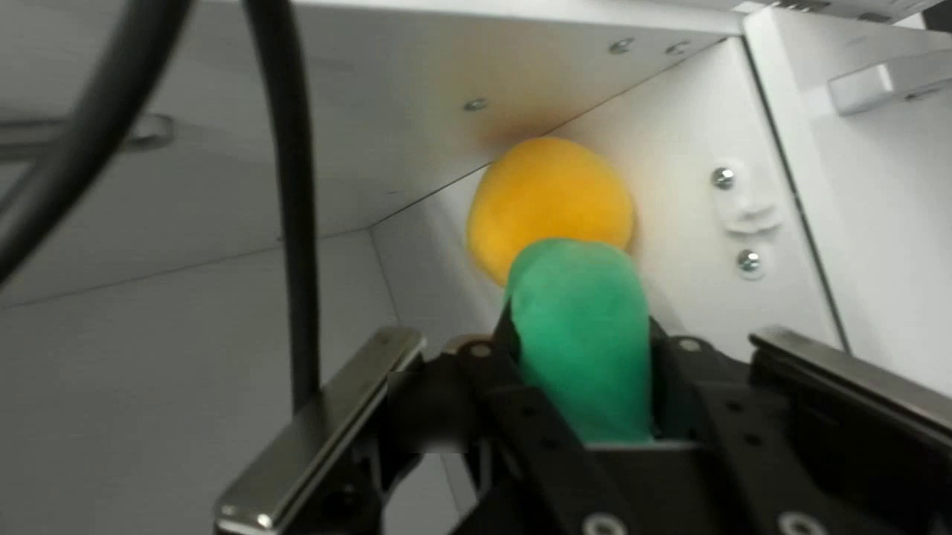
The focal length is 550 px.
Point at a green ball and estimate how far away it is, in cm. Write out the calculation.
Location: (573, 290)
Endpoints: (521, 344), (648, 338)
Size in pixels = √((648 - 521)² + (344 - 338)²) = 127 px
True size ≈ 3.2 cm
Depth = focal length × true size / size in pixels = 550 × 3.2 / 127 = 13.9 cm
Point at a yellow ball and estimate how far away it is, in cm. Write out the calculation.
Location: (553, 192)
Endpoints: (467, 227), (622, 180)
Size in pixels = √((622 - 467)² + (227 - 180)²) = 162 px
True size ≈ 6.8 cm
Depth = focal length × true size / size in pixels = 550 × 6.8 / 162 = 23.1 cm
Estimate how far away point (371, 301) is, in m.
0.390
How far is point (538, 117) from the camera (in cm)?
22.6
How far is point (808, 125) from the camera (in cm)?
18.7
